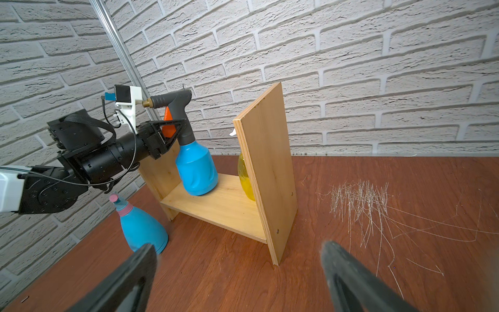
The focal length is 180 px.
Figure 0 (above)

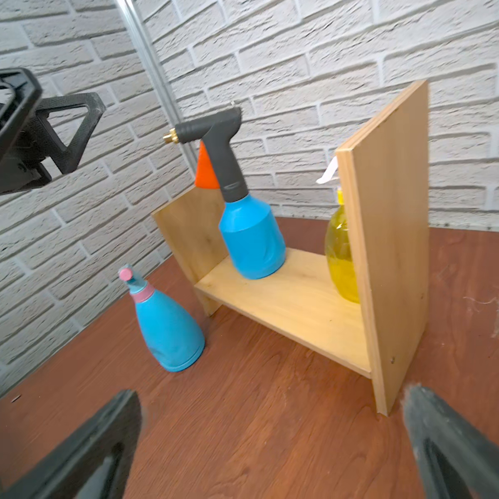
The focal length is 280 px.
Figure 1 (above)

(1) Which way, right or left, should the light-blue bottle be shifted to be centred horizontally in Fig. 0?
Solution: right
